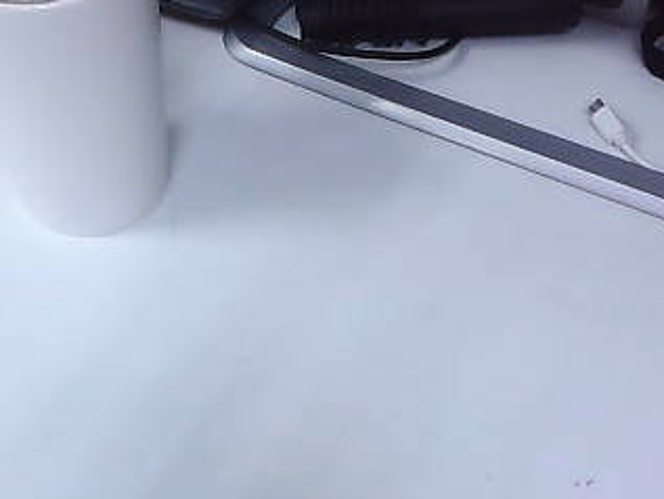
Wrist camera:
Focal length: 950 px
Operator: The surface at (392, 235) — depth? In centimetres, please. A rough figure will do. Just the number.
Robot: 43
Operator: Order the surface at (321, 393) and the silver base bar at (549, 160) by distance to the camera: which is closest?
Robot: surface at (321, 393)
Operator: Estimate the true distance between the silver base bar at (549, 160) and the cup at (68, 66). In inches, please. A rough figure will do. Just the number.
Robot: 9
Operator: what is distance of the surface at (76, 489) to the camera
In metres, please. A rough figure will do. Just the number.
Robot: 0.34
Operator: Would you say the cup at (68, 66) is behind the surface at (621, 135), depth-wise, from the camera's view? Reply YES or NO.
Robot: NO.
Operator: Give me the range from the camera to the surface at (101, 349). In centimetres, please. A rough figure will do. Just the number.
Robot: 38
